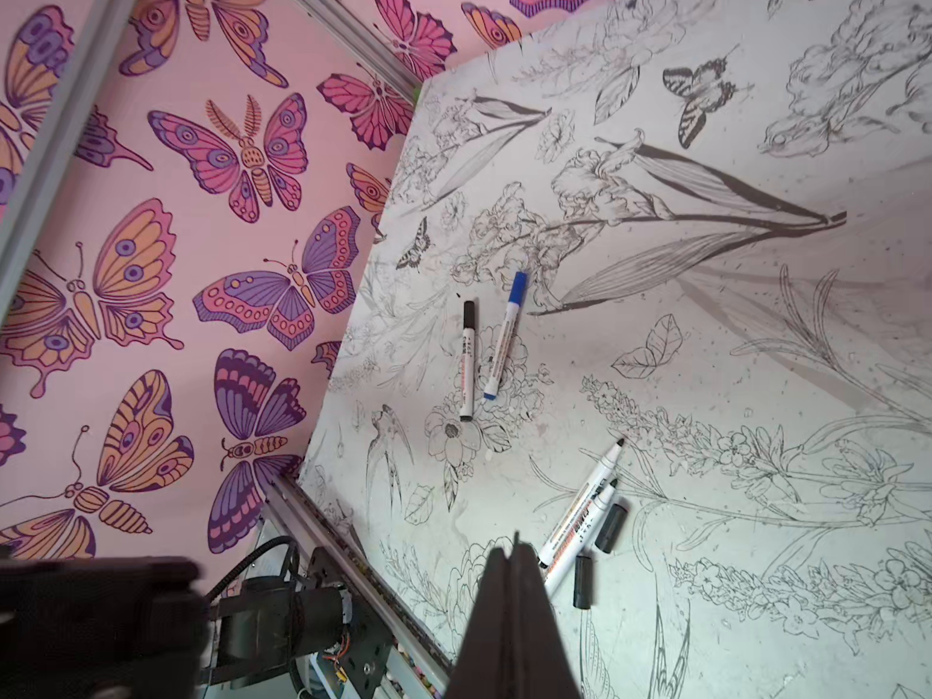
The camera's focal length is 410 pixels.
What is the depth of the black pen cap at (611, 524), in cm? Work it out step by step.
Actual size ≈ 3.6 cm
Edge pixels: (601, 550), (620, 505)
Size in pixels = √((620 - 601)² + (550 - 505)²) = 49 px
Distance = focal length · actual size / size in pixels = 410 · 3.6 / 49 = 30.1 cm
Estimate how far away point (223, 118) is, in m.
0.601
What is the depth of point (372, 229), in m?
0.790
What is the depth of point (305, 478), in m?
0.666
